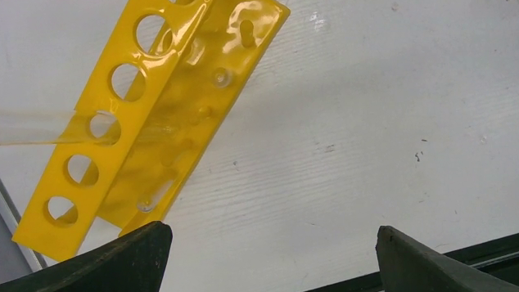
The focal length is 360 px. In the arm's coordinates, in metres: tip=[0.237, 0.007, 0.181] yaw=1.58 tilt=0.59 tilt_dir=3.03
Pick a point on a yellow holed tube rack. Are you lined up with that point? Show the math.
Yellow holed tube rack: pixel (197, 64)
Spot straight below the gripper: (264, 153)
Offset right in the image ≈ -0.052 m
Offset up in the image ≈ 0.074 m
Image right, in the arm's axes = (cos(yaw), sin(yaw)) = (cos(1.58), sin(1.58)) = (-0.009, 1.000)
Image up, in the arm's axes = (-sin(yaw), cos(yaw)) = (-1.000, -0.009)
Move = offset right * image right + offset up * image up = -0.052 * (-0.009, 1.000) + 0.074 * (-1.000, -0.009) = (-0.074, -0.053) m
Target = tip + move = (0.237, 0.007) + (-0.074, -0.053) = (0.163, -0.046) m
Distance to move = sqrt((-0.074)^2 + (-0.053)^2) = 0.091 m
Lined up (within 0.02 m)? 0.091 >= 0.02, so no
